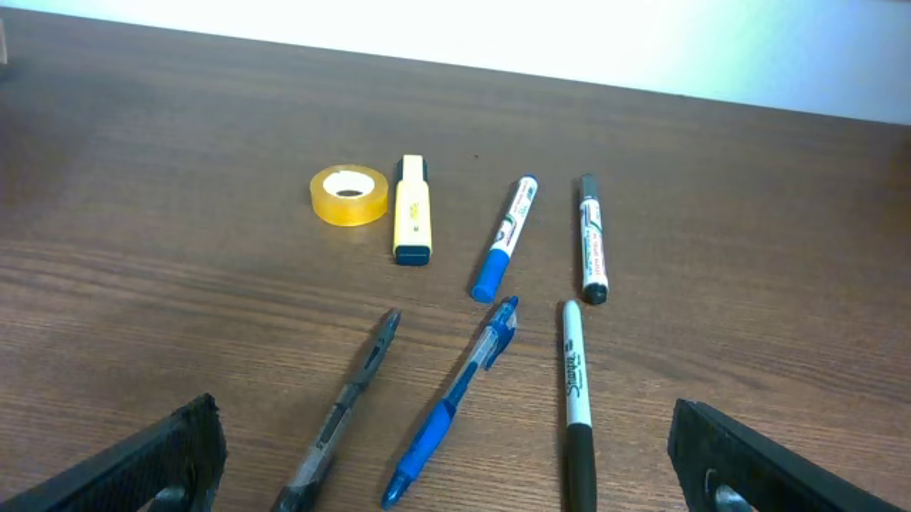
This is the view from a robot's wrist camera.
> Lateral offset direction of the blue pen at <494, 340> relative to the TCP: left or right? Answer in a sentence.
Aligning the TCP with the blue pen at <494, 340> requires a shift to the right.
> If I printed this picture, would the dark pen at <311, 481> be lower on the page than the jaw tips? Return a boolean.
True.
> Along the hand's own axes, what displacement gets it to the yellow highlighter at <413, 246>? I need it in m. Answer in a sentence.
Measured from the fingertips in the gripper's own frame, the yellow highlighter at <413, 246> lies 0.027 metres to the left, 0.053 metres down and 0.212 metres forward.
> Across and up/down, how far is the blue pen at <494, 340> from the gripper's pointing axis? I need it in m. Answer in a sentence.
In the tool frame, pointing the fingers straight at the blue pen at <494, 340> calls for a shift of 0.024 metres to the right and 0.086 metres down.
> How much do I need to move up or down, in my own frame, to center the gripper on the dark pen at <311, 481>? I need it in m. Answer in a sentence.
In the end effector frame, the vertical misalignment between the approach axis and the dark pen at <311, 481> is 0.105 metres down.
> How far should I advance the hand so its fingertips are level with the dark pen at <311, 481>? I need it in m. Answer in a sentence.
The approach-axis offset between the TCP and the dark pen at <311, 481> is 0.071 metres.
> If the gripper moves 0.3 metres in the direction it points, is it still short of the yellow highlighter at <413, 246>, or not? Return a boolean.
false
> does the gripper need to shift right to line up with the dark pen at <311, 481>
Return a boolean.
false
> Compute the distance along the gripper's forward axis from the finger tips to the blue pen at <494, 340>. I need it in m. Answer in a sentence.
The approach-axis offset between the TCP and the blue pen at <494, 340> is 0.152 metres.
